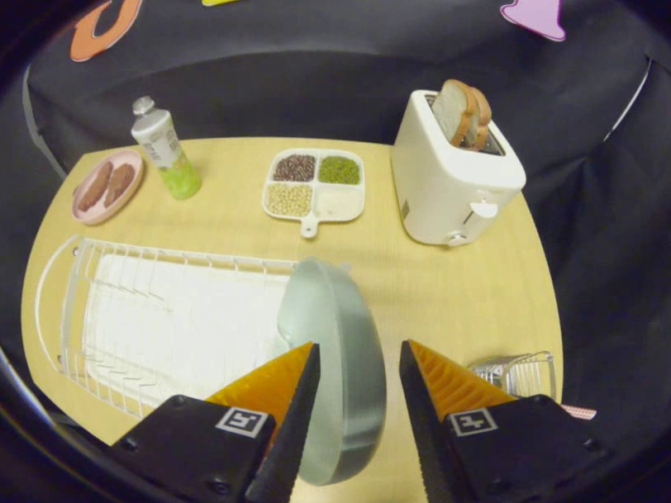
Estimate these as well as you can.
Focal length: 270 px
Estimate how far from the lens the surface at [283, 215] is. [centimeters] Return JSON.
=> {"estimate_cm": 40.8}
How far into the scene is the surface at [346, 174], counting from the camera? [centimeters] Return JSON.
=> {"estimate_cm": 46.3}
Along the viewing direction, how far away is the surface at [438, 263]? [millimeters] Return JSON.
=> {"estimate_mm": 399}
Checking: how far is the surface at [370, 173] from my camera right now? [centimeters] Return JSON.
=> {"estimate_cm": 48.7}
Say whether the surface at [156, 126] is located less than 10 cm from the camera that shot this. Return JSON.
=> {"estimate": false}
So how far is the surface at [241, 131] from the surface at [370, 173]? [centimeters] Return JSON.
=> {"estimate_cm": 34.8}
